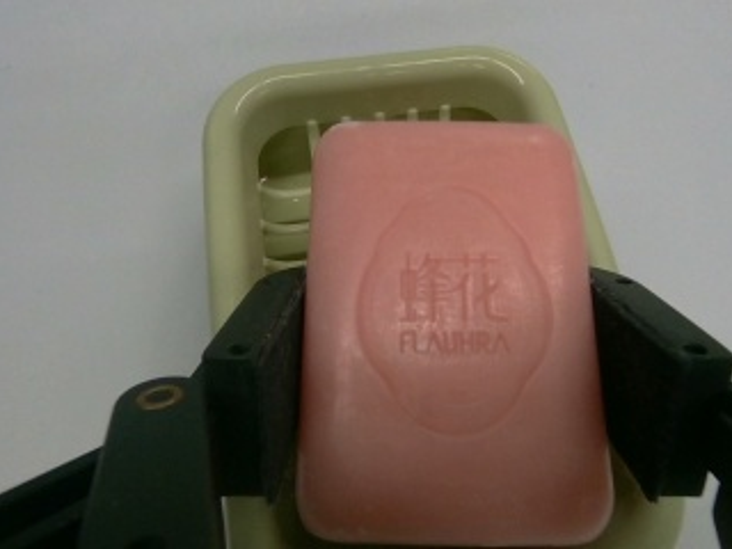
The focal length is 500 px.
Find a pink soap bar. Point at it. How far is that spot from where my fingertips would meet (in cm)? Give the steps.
Where the fingertips would meet: at (431, 307), depth ≈ 11.4 cm
Pink soap bar: at (454, 440), depth ≈ 7.7 cm
Ahead = object depth - fingertip depth = 7.7 - 11.4 = -3.7 cm
Right of the fingertips ≈ 0.0 cm
Down from the fingertips ≈ 1.8 cm
Distance = √(ahead² + right² + down²) = √((-3.7)² + 0.0² + 1.8²) = 4.1 cm
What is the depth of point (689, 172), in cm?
15.3
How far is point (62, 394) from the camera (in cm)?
12.5
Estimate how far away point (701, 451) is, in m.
0.071
